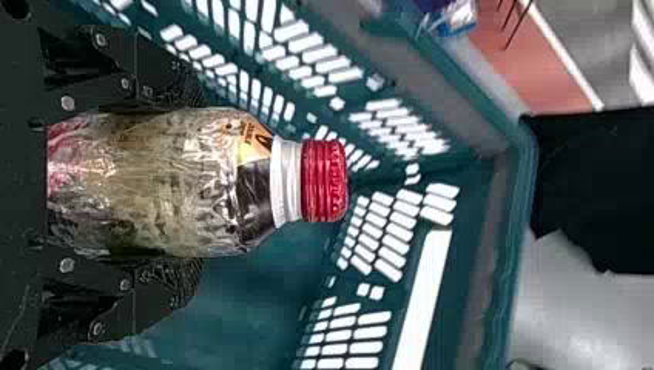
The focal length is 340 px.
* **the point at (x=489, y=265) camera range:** 0.25 meters
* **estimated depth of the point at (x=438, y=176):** 0.34 meters
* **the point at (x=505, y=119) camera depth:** 0.27 meters
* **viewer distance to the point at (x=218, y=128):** 0.15 meters
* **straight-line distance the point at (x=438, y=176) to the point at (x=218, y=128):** 0.26 meters
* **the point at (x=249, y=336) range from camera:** 0.38 meters
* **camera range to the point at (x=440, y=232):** 0.31 meters
